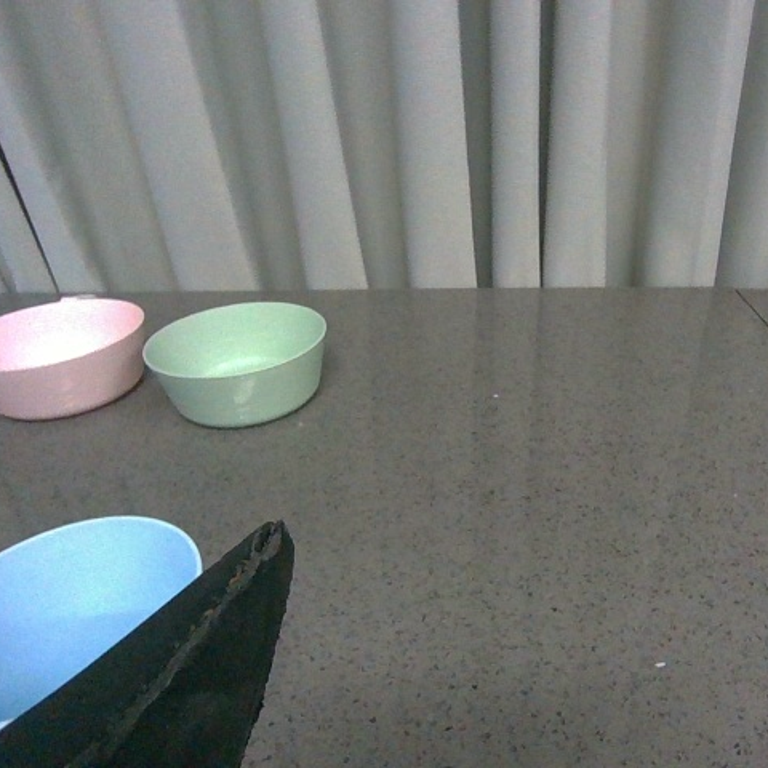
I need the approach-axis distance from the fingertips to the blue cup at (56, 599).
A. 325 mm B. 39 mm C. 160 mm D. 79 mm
D. 79 mm

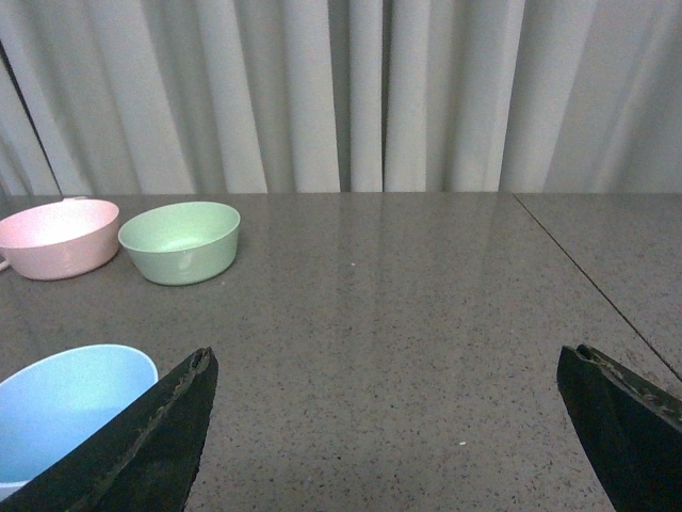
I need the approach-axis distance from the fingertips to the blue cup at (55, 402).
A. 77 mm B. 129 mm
A. 77 mm

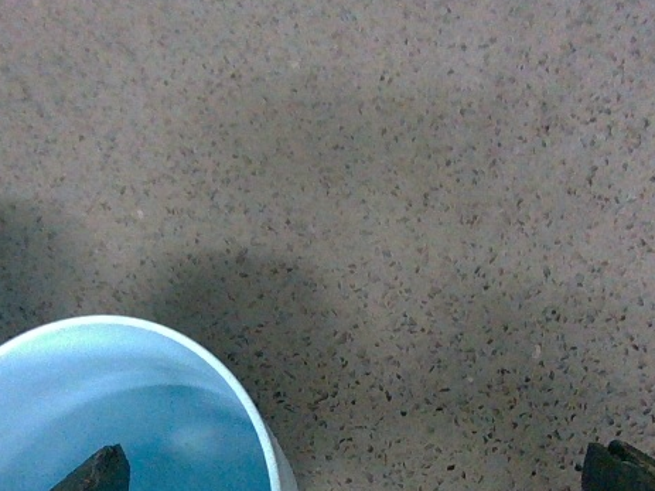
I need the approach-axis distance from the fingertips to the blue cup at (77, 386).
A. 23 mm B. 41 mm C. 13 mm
B. 41 mm

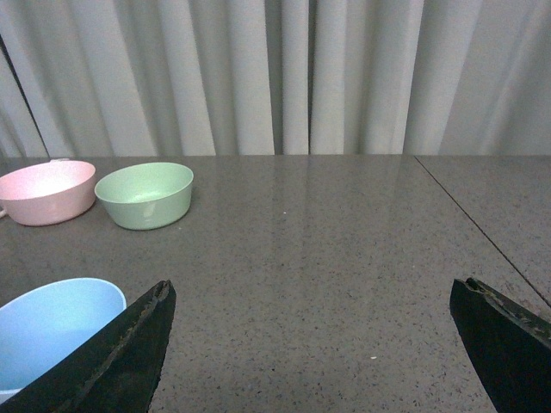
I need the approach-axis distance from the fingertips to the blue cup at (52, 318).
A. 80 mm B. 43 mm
A. 80 mm

